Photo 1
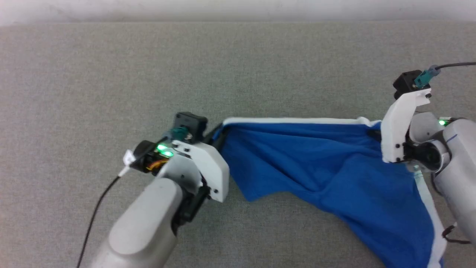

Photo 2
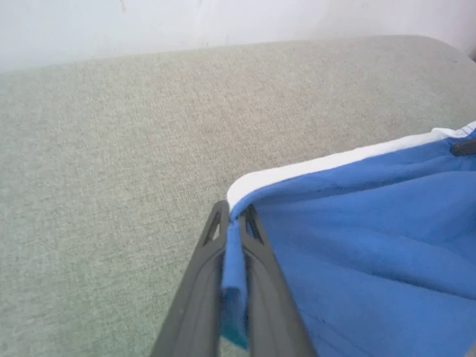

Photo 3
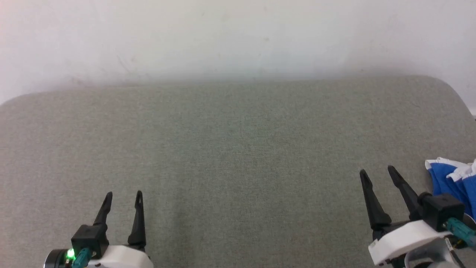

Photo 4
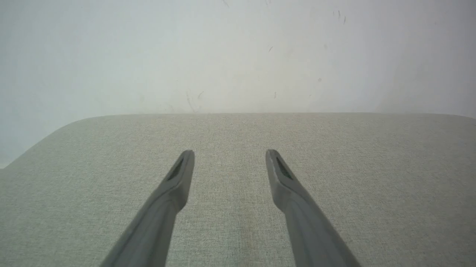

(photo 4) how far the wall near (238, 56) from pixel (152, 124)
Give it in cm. around 28.8 centimeters
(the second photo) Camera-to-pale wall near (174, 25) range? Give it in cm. around 36.9 centimeters
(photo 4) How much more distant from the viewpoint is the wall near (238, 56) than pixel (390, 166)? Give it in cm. around 23.9 centimeters
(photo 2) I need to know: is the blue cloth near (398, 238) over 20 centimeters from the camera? no
